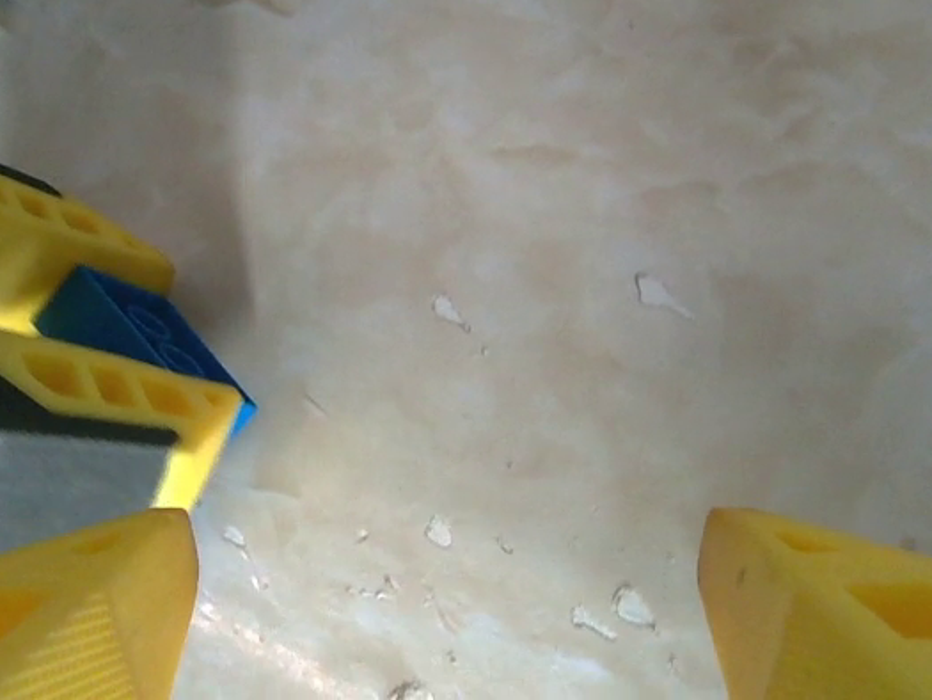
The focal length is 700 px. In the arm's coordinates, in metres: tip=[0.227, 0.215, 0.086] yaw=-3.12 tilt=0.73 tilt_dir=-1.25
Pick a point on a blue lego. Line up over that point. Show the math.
Blue lego: at (102, 313)
Where the gripper would land: (529, 504)
Error right in the picture ≈ -0.093 m
Error up in the picture ≈ 0.043 m
Picture right, in the arm's axes = (cos(yaw), sin(yaw)) = (cos(-3.12), sin(-3.12)) = (-1.000, -0.022)
Picture up, in the arm's axes = (-sin(yaw), cos(yaw)) = (0.022, -1.000)
Move = error right × picture right + error up × picture up = -0.093 × (-1.000, -0.022) + 0.043 × (0.022, -1.000) = (0.094, -0.041) m
Goal = tip + move = (0.227, 0.215) + (0.094, -0.041) = (0.321, 0.174) m
Length of the move = √(0.094² + (-0.041)²) = 0.103 m
Lined up to begin with (within 0.02 m)? 0.103 ≥ 0.02, so no
